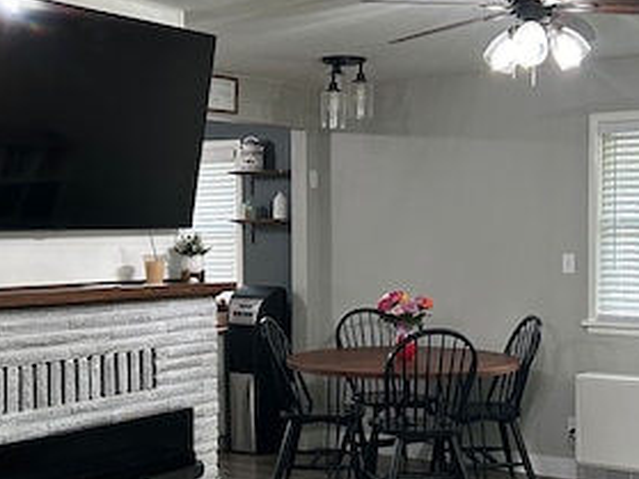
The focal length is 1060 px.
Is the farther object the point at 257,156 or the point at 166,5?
the point at 257,156

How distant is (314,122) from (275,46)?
1.44 m

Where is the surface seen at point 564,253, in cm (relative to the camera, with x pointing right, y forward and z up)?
(138, 594, -8)

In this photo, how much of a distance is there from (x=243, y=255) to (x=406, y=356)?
95.5 inches

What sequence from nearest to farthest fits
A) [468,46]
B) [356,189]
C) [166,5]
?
[166,5], [468,46], [356,189]

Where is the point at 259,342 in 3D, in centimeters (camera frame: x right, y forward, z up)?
(-37, 673, -66)

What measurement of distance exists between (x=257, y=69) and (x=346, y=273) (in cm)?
149

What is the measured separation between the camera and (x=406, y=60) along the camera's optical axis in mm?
5773

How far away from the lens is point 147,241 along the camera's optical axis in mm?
4361

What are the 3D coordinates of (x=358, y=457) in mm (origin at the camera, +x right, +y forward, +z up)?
(211, 5682, -1174)

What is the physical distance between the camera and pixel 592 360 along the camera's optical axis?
5.82 metres

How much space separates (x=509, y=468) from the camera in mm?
5868

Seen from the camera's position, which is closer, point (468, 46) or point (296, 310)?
point (468, 46)

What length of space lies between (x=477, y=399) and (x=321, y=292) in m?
1.36

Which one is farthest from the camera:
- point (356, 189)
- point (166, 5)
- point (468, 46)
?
point (356, 189)

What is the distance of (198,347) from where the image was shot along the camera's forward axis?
14.4ft

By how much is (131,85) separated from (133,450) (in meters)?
1.37

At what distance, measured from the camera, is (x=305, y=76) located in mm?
6346

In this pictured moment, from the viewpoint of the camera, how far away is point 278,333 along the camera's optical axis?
5.94 metres

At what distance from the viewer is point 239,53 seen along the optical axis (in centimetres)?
553

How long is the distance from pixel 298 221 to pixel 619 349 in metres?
2.20

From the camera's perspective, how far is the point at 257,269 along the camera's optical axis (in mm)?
7382

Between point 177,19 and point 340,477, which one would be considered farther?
point 340,477
